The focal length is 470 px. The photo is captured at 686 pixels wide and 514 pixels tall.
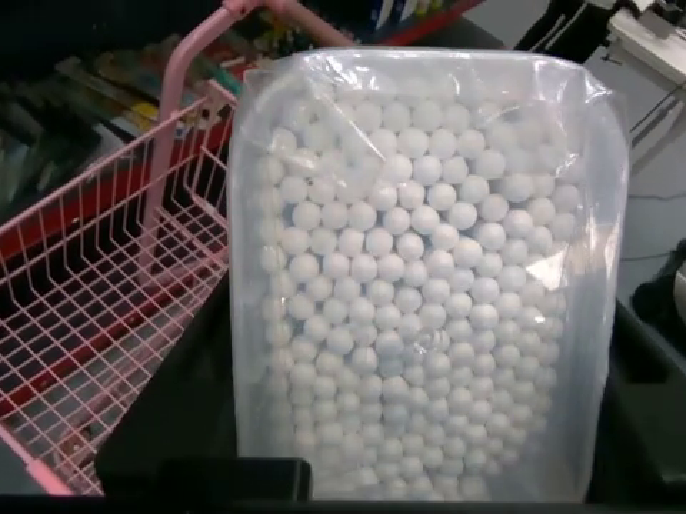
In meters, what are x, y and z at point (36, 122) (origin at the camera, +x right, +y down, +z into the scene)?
(-0.532, -0.235, 0.836)

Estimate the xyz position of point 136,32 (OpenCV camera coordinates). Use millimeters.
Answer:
(-453, -495, 1050)

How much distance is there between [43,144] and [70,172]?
2.34 inches

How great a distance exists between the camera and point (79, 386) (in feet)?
3.770

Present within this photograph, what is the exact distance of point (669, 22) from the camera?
57.04 inches

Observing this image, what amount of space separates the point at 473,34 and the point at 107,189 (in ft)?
6.138

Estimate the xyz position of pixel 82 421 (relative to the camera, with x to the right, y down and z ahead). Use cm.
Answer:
(-59.6, 37.8, 109.9)

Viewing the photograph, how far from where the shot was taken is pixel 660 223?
2.120 meters

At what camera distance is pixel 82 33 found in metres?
0.964

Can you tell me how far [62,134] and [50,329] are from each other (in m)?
0.466

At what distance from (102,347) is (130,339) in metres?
0.067

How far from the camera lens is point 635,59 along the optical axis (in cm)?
138.1

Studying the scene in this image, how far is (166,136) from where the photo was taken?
27.65 inches

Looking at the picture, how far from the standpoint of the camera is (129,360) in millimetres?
1195

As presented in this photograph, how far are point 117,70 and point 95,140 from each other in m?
0.203

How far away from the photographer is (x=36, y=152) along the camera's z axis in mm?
804

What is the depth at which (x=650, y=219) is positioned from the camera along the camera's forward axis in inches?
83.25
